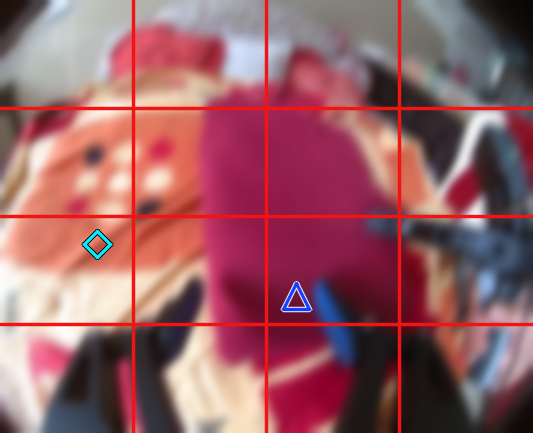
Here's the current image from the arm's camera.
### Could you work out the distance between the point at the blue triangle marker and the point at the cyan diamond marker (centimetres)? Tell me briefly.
Estimated: 19.3 cm.

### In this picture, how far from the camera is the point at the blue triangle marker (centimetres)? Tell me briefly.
Maybe 13.0 cm.

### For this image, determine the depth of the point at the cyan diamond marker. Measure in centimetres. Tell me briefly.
Somewhere near 16.0 cm.

